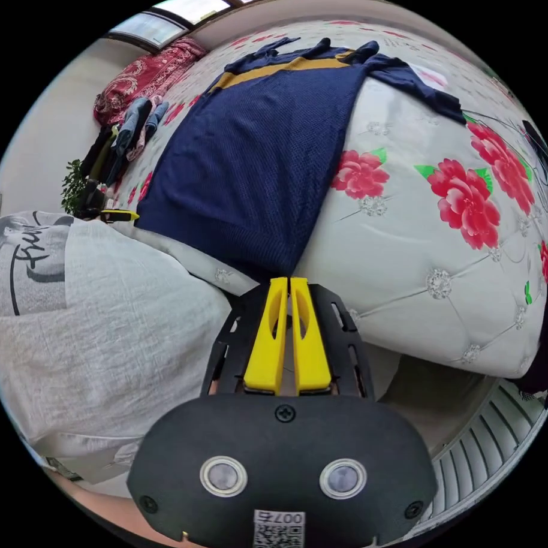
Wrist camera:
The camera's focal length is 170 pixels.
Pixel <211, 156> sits 26.4cm from the camera.
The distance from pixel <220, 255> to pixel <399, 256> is 23.0cm.
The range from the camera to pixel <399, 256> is 14.4cm.
